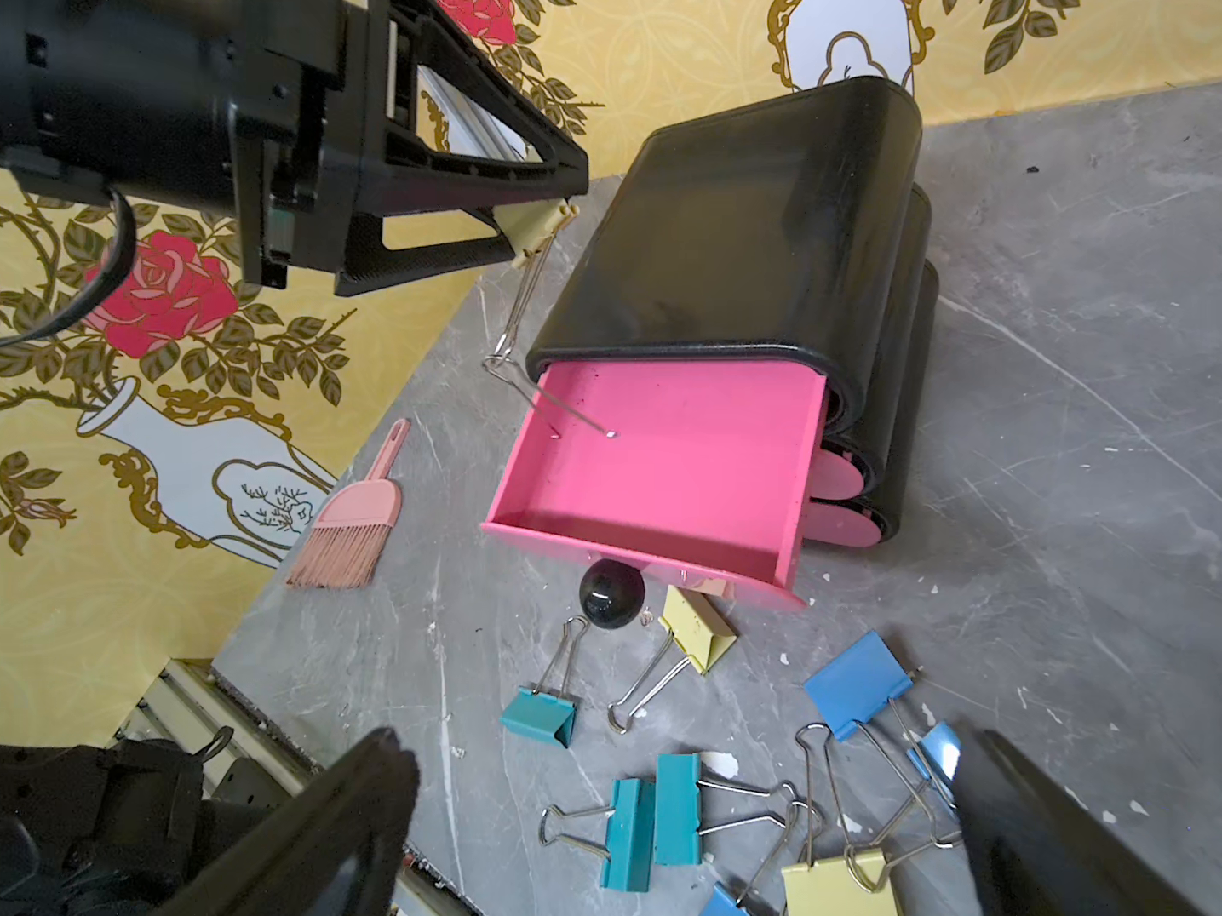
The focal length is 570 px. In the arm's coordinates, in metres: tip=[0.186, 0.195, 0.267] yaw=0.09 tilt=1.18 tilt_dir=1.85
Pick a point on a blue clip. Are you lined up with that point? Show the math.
Blue clip: at (862, 678)
Spot straight below the gripper: (886, 870)
Offset right in the image ≈ 0.004 m
Offset up in the image ≈ 0.081 m
Image right, in the arm's axes = (cos(yaw), sin(yaw)) = (cos(0.09), sin(0.09)) = (0.996, 0.090)
Image up, in the arm's axes = (-sin(yaw), cos(yaw)) = (-0.090, 0.996)
Move = offset right × image right + offset up × image up = 0.004 × (0.996, 0.090) + 0.081 × (-0.090, 0.996) = (-0.003, 0.081) m
Goal = tip + move = (0.186, 0.195) + (-0.003, 0.081) = (0.183, 0.276) m
Length of the move = √((-0.003)² + 0.081²) = 0.081 m
Lined up (within 0.02 m)? 0.081 ≥ 0.02, so no
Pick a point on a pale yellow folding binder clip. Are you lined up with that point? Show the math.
Pale yellow folding binder clip: at (691, 622)
Spot straight below the gripper: (886, 870)
Offset right in the image ≈ -0.094 m
Offset up in the image ≈ 0.124 m
Image right, in the arm's axes = (cos(yaw), sin(yaw)) = (cos(0.09), sin(0.09)) = (0.996, 0.090)
Image up, in the arm's axes = (-sin(yaw), cos(yaw)) = (-0.090, 0.996)
Move = offset right × image right + offset up × image up = -0.094 × (0.996, 0.090) + 0.124 × (-0.090, 0.996) = (-0.105, 0.115) m
Goal = tip + move = (0.186, 0.195) + (-0.105, 0.115) = (0.081, 0.310) m
Length of the move = √((-0.105)² + 0.115²) = 0.156 m
Lined up (within 0.02 m)? 0.156 ≥ 0.02, so no
